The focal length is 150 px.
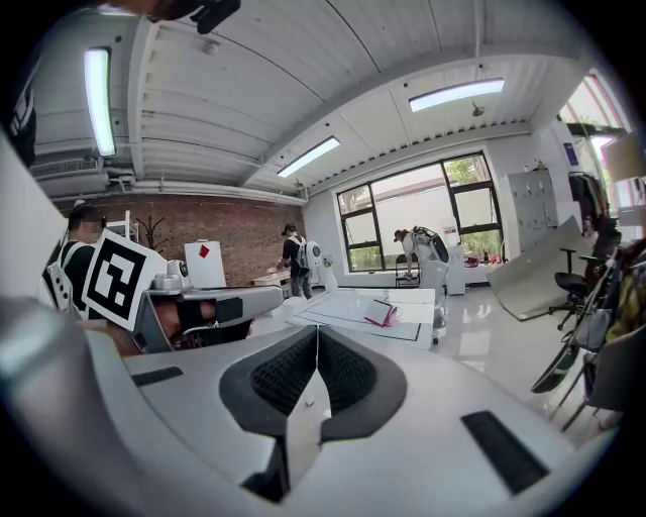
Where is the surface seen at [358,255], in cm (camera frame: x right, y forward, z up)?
(100.6, 391.2, -8.1)

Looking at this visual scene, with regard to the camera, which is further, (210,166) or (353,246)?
(353,246)

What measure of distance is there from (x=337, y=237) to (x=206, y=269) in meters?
2.953

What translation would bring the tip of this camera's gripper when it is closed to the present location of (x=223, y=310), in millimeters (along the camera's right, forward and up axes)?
(-80, 12, 1)

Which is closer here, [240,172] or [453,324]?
[453,324]

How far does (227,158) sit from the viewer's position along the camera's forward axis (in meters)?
1.750

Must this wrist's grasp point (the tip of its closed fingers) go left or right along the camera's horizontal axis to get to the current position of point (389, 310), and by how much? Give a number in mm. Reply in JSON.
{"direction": "right", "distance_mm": 292}

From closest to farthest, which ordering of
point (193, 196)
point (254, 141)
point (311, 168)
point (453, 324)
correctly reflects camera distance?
point (453, 324) < point (254, 141) < point (193, 196) < point (311, 168)

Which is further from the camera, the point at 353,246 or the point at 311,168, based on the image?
the point at 353,246

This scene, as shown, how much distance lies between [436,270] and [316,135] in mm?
2425

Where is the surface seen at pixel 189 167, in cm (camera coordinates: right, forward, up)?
(-223.3, 190.3, 146.1)

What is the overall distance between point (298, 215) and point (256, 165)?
2.214 m

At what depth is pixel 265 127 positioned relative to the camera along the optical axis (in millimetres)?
1666

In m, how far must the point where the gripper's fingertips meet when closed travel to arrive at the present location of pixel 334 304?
0.876

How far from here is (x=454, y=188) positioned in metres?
2.327

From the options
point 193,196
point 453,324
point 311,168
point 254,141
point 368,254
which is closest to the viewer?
point 453,324

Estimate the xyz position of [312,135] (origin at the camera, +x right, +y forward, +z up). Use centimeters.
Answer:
(-12.3, 201.6, 181.3)

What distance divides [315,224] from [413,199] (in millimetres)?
2572

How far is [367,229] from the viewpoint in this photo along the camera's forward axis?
367.1cm

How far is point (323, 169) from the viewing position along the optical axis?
3.166 m

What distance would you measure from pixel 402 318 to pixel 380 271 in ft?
10.315

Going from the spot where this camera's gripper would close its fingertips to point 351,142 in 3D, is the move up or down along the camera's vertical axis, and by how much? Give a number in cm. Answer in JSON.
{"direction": "up", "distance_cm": 199.1}

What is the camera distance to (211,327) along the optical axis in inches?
4.44

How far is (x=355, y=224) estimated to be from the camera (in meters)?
3.859

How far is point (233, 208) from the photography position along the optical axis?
2.887 meters

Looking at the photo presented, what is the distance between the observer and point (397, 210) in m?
3.187

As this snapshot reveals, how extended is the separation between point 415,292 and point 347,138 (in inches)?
100.52
